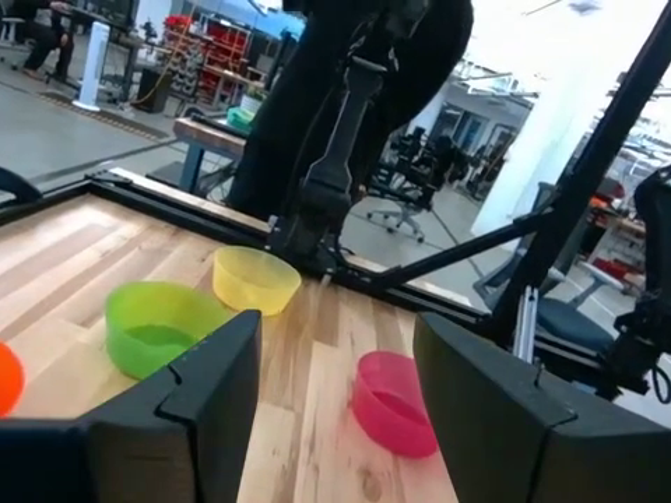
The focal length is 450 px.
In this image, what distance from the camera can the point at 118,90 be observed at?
17.310 ft

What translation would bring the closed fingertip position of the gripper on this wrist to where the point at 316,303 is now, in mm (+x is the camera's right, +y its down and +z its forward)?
(-31, 57, 555)

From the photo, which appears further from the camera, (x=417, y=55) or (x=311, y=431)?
(x=417, y=55)

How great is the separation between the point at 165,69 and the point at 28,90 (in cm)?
149.0

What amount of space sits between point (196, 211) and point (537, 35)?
4.885 m

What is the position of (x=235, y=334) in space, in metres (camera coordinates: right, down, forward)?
(-0.020, 0.016, 0.089)

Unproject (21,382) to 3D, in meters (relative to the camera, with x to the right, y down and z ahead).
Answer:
(-0.206, 0.086, 0.281)

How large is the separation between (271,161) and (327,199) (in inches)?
8.83

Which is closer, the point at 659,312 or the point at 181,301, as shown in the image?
the point at 181,301

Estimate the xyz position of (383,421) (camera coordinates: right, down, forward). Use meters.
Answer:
(0.045, 0.160, 0.428)

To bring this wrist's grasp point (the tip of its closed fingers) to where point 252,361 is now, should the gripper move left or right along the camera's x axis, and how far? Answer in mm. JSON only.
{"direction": "left", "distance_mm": 19}

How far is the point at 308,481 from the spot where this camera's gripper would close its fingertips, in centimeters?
30.0

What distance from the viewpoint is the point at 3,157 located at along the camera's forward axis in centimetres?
292.0

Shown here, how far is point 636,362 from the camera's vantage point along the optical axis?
2.621 ft

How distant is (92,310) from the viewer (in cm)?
44.7

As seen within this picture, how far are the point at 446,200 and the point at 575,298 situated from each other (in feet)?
9.010

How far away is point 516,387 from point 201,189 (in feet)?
6.654

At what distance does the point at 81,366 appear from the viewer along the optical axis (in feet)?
1.225

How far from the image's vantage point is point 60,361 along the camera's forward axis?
369 mm

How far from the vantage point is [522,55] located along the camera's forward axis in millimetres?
4736

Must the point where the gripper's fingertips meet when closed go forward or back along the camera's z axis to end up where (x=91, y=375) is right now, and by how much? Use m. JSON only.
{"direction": "forward", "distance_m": 0.260}

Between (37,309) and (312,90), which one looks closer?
(37,309)

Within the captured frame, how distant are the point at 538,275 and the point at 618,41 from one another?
4.279 m

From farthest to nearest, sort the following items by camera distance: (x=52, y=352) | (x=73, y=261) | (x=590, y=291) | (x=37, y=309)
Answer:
(x=590, y=291) → (x=73, y=261) → (x=37, y=309) → (x=52, y=352)

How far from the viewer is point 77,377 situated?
1.183ft

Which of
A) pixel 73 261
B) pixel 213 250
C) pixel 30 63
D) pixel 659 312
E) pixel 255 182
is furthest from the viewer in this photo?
pixel 30 63

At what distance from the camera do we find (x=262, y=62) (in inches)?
200.02
